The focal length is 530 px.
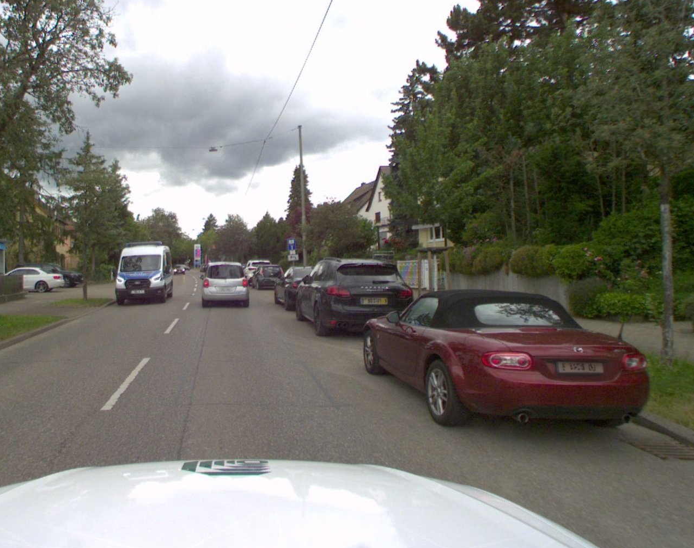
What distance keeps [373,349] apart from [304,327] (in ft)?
17.2

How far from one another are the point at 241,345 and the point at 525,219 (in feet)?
39.1

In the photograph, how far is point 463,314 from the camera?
5.61 metres

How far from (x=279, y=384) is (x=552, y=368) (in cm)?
308

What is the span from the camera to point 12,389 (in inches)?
234

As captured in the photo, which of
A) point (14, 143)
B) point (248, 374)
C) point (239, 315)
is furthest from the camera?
point (239, 315)

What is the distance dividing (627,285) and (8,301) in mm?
20599

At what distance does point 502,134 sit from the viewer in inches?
820

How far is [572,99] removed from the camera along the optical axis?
23.1 feet

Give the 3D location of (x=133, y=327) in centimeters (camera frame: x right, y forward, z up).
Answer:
(-530, 1226, -132)

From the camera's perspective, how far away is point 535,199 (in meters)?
18.3

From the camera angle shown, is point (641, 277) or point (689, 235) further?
point (689, 235)

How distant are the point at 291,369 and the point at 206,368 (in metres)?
1.21

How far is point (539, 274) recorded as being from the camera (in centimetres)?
1548

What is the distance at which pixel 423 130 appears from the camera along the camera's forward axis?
550 inches

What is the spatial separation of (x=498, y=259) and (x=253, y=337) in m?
9.20

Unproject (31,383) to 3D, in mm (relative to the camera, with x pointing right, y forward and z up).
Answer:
(-4188, 6316, -1475)

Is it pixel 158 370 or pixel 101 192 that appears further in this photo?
pixel 101 192

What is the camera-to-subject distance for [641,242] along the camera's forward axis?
1445 cm

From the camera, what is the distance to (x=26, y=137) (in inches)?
457

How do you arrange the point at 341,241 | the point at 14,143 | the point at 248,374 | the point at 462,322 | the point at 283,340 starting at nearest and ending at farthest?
the point at 462,322, the point at 248,374, the point at 283,340, the point at 14,143, the point at 341,241

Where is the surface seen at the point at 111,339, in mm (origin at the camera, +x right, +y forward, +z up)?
(-5005, 10419, -1385)
